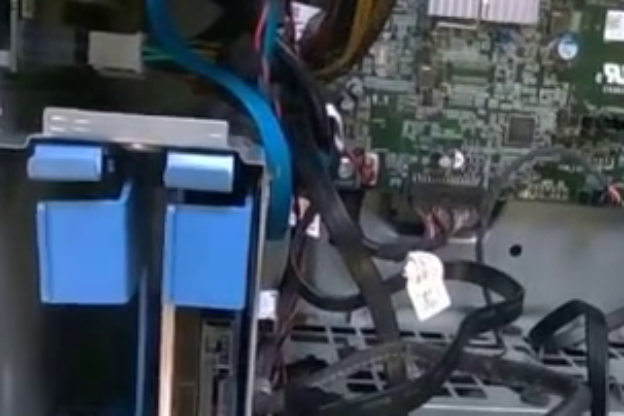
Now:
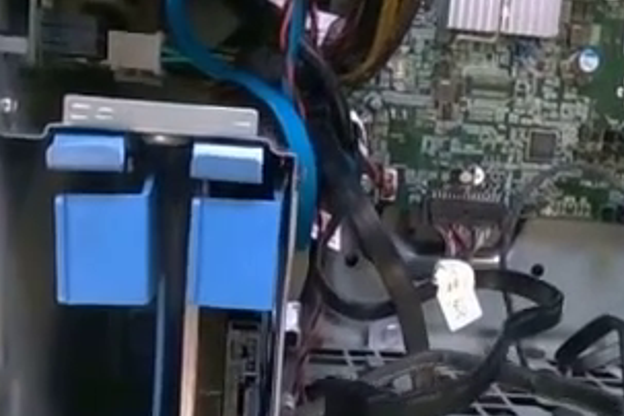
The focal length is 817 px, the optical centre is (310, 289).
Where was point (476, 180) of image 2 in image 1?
[456, 164]
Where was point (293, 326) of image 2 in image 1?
[270, 314]
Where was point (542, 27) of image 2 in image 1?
[522, 15]
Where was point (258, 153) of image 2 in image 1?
[229, 163]
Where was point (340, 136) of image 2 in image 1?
[316, 133]
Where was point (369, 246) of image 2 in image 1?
[339, 243]
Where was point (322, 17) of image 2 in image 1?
[301, 10]
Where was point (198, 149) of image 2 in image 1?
[172, 159]
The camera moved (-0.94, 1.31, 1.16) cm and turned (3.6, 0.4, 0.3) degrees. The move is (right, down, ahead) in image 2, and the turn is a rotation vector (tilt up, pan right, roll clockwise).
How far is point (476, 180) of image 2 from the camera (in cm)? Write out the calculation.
Same point in image 1: (456, 164)
Lens distortion: small
Corrected for the turn = (456, 164) rotated by (-3.6, -0.4, -0.3) degrees = (449, 215)
Disparity in y = 215 - 180 = 35 px
Pixels from centre = 215 - 289 = -74 px
Depth = (focal length · move down - pixels from centre · move ahead) / disparity = (817 · 1.31 - (-74) · 1.16) / 35 = (1070.27 - (-85.84)) / 35 = 1156.11 / 35 = 33.0 cm
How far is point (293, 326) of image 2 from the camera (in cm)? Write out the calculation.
Same point in image 1: (270, 314)
Lens distortion: small
Corrected for the turn = (270, 314) rotated by (-3.6, -0.4, -0.3) degrees = (264, 366)
Disparity in y = 366 - 326 = 40 px
Pixels from centre = 366 - 289 = 77 px
Depth = (focal length · move down - pixels from centre · move ahead) / disparity = (817 · 1.31 - 77 · 1.16) / 40 = (1070.27 - 89.32) / 40 = 980.95 / 40 = 24.5 cm
